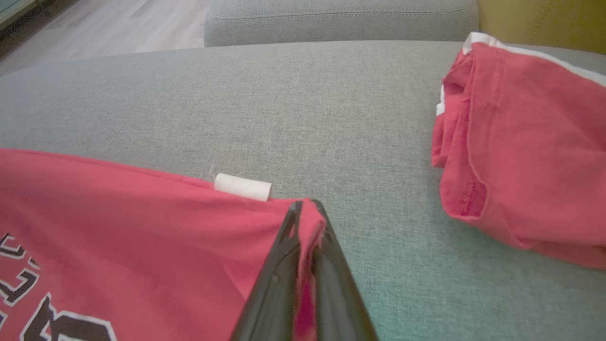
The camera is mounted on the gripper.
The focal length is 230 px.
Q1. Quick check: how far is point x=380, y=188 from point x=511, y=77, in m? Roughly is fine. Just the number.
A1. 0.10

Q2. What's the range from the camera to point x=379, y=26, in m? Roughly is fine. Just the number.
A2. 0.41

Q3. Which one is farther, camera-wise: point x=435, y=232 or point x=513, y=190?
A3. point x=435, y=232

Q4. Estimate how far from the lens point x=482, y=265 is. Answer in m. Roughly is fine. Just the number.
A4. 0.14

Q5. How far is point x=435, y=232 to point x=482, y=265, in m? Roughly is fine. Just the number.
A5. 0.03

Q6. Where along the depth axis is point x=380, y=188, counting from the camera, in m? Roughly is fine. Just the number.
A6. 0.17

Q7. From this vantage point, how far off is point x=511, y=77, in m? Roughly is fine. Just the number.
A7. 0.14

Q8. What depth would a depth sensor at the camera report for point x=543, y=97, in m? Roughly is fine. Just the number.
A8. 0.14

